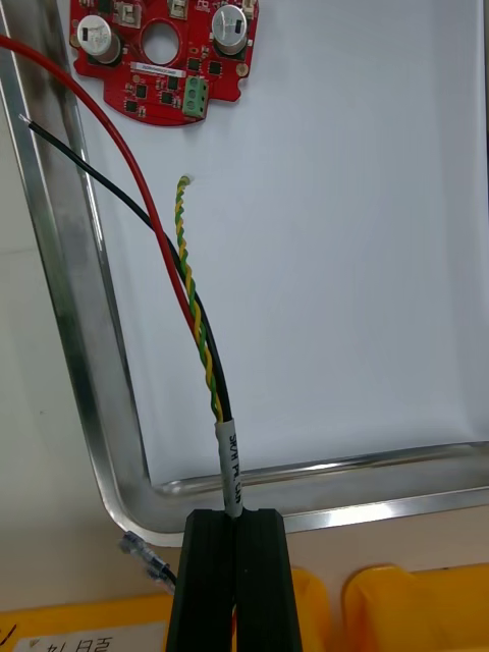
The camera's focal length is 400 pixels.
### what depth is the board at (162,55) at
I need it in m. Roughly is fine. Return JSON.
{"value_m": 0.20}

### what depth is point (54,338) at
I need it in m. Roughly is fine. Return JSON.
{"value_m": 0.24}

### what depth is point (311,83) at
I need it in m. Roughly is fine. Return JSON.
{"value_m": 0.21}

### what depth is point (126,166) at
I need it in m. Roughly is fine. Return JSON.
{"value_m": 0.21}

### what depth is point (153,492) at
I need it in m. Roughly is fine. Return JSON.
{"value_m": 0.24}

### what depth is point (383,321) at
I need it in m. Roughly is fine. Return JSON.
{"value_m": 0.23}

